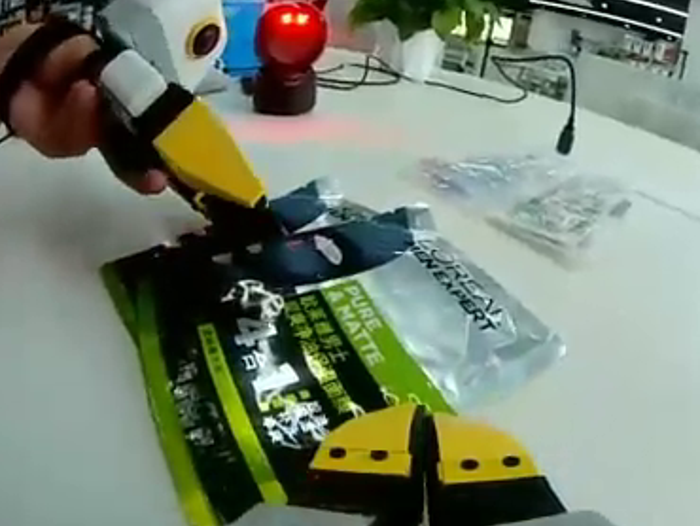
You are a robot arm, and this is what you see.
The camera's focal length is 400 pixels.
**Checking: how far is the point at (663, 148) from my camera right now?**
Roughly 54.3cm

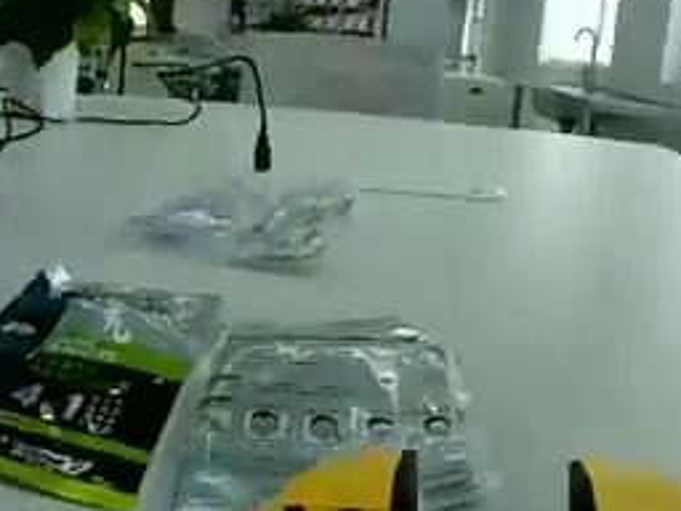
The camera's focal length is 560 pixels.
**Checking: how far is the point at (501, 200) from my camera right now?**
Roughly 53.7cm

